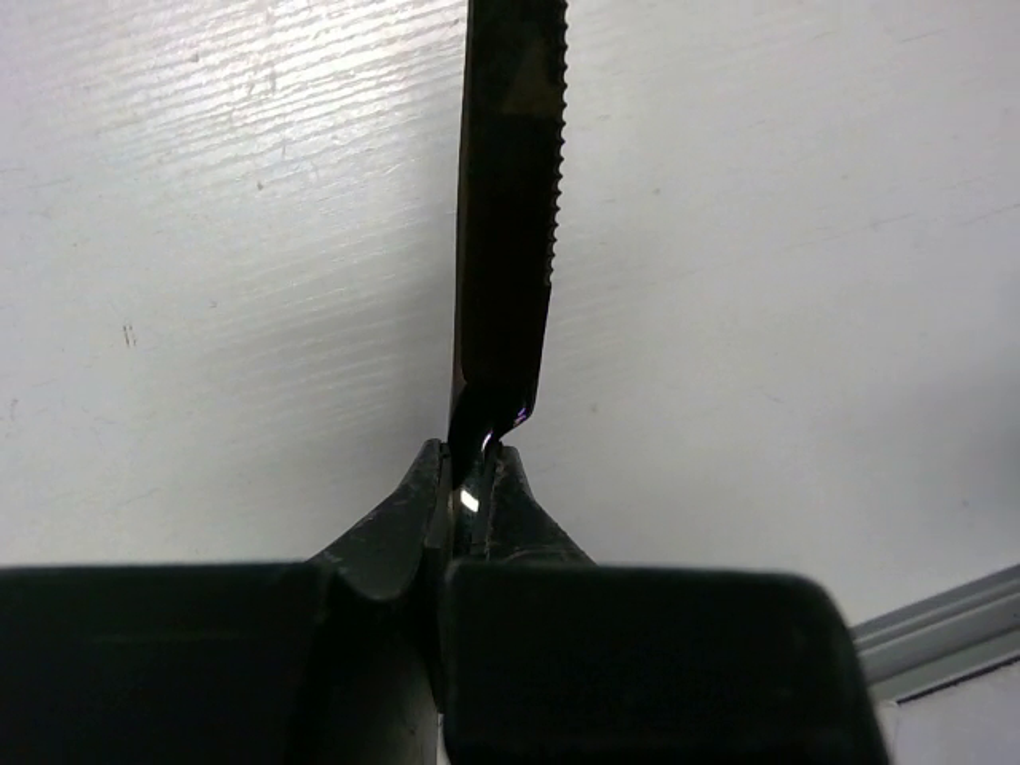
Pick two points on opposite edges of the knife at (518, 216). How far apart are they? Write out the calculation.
True size ≈ 1.7 cm
Edges: (458, 214), (555, 218)
Size in pixels = √((555 − 458)² + (218 − 214)²) = 97 px
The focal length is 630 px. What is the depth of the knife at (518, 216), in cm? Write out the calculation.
Depth = focal length × true size ÷ size in pixels = 630 × 1.7 ÷ 97 = 11.0 cm
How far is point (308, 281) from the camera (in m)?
0.18
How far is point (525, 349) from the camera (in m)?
0.12
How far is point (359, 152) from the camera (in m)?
0.17
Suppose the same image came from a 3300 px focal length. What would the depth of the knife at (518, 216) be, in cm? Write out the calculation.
Depth = focal length × true size ÷ size in pixels = 3300 × 1.7 ÷ 97 = 57.8 cm
